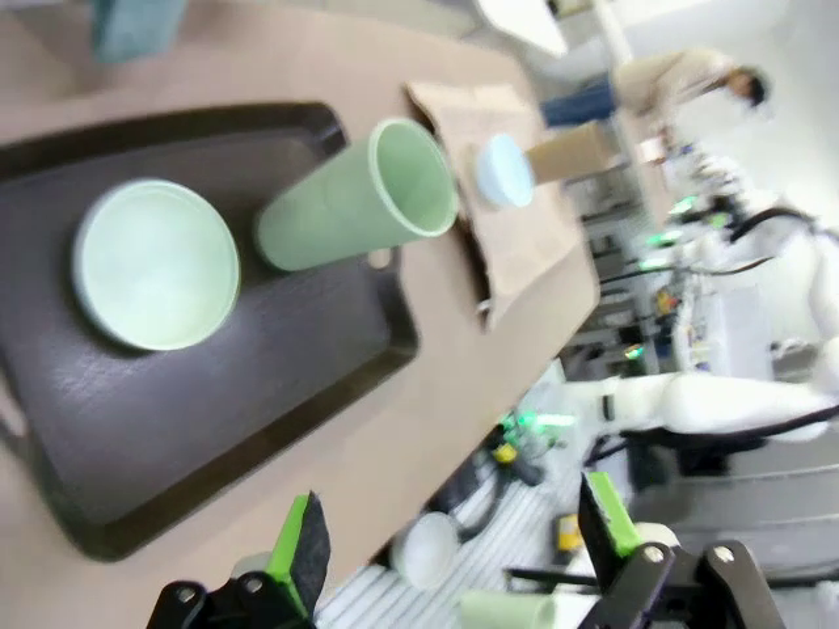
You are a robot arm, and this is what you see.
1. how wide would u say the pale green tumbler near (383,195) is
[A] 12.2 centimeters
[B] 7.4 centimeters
B
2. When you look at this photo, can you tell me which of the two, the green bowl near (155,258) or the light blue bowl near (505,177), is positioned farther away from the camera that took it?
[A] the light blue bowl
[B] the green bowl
A
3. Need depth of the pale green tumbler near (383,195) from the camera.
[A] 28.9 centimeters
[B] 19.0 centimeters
A
